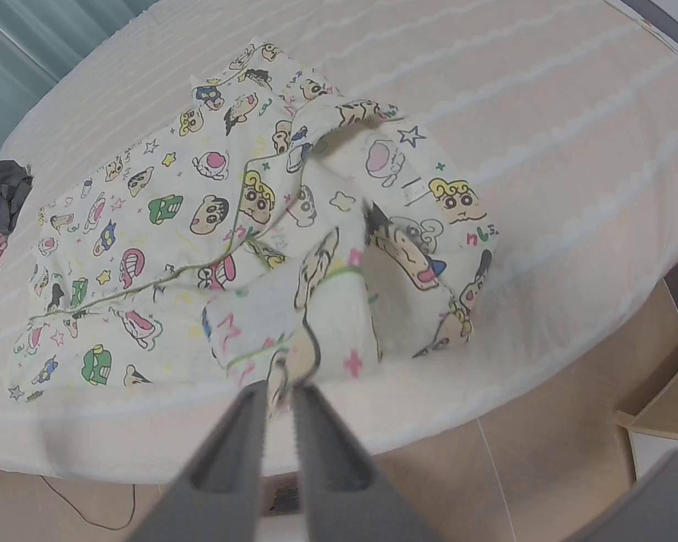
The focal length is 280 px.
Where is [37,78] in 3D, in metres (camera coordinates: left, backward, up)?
(1.571, -0.745, 1.017)

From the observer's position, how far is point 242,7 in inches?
16.47

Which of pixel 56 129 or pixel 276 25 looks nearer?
pixel 276 25

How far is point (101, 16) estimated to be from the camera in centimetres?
72.4

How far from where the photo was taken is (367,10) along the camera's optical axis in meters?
0.33

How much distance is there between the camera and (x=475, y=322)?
7.92 inches

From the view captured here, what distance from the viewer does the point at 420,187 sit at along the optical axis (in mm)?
232

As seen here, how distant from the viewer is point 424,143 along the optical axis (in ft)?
0.79

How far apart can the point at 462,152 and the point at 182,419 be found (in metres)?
0.34

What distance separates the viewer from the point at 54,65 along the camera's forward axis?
2.486 ft

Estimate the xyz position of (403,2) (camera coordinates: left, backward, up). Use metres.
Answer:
(-0.120, -0.317, 0.386)

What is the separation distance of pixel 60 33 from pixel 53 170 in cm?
119.7

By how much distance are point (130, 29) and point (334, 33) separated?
942 millimetres

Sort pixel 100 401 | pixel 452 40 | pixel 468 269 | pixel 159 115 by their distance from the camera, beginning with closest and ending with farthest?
pixel 468 269 < pixel 100 401 < pixel 452 40 < pixel 159 115

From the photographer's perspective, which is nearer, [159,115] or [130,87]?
[159,115]

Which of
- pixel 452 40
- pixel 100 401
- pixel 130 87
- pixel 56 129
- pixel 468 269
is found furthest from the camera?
pixel 56 129

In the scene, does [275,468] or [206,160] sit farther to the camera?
[206,160]

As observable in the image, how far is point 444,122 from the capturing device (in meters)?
0.25

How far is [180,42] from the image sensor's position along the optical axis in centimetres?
43.3

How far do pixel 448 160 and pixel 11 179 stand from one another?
0.93 metres

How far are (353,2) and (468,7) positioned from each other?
17.6 centimetres

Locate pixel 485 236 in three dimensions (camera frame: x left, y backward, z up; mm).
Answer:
(-111, -208, 23)

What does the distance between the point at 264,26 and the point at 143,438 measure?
609 mm
